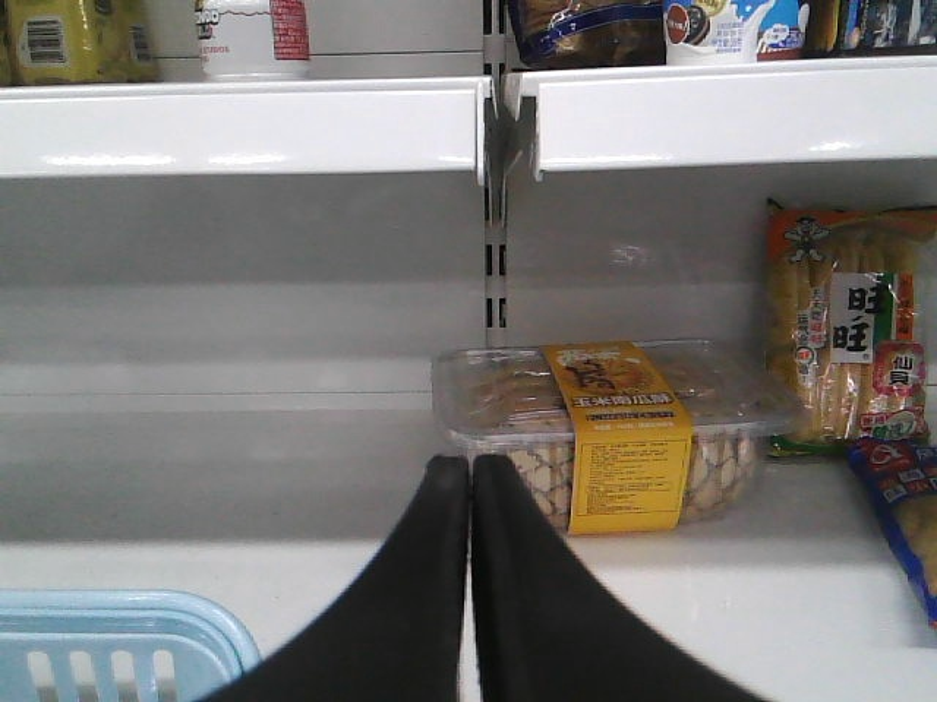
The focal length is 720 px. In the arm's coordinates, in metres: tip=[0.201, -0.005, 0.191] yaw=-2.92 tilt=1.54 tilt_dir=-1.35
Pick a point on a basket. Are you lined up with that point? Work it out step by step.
Basket: pixel (73, 644)
Spot straight below the gripper: below the picture
Gap right in the picture ≈ -0.168 m
Gap up in the picture ≈ 0.130 m
Picture right, in the arm's axes = (cos(yaw), sin(yaw)) = (cos(-2.92), sin(-2.92)) = (-0.976, -0.220)
Picture up, in the arm's axes = (-sin(yaw), cos(yaw)) = (0.220, -0.976)
Move = gap right * picture right + gap up * picture up = -0.168 * (-0.976, -0.220) + 0.130 * (0.220, -0.976) = (0.193, -0.090) m
Target = tip + move = (0.201, -0.005) + (0.193, -0.090) = (0.394, -0.095) m
Distance to move = sqrt(0.193^2 + (-0.090)^2) = 0.213 m
Lined up (within 0.02 m)? 0.213 >= 0.02, so no
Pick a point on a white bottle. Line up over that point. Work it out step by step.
White bottle: pixel (252, 40)
Spot straight below the gripper: below the picture
Gap right in the picture ≈ -0.096 m
Gap up in the picture ≈ 0.262 m
Picture right, in the arm's axes = (cos(yaw), sin(yaw)) = (cos(-2.92), sin(-2.92)) = (-0.976, -0.220)
Picture up, in the arm's axes = (-sin(yaw), cos(yaw)) = (0.220, -0.976)
Move = gap right * picture right + gap up * picture up = -0.096 * (-0.976, -0.220) + 0.262 * (0.220, -0.976) = (0.151, -0.235) m
Target = tip + move = (0.201, -0.005) + (0.151, -0.235) = (0.352, -0.240) m
Distance to move = sqrt(0.151^2 + (-0.235)^2) = 0.279 m
Lined up to begin with (within 0.02 m)? 0.279 >= 0.02, so no
